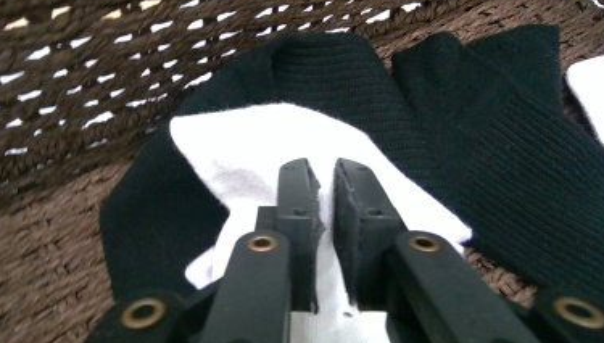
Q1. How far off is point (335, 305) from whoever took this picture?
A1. 3.3 inches

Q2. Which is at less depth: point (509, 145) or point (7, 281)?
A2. point (7, 281)

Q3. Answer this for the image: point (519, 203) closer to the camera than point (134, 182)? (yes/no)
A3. no

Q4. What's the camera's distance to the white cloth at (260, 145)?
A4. 3.7 inches

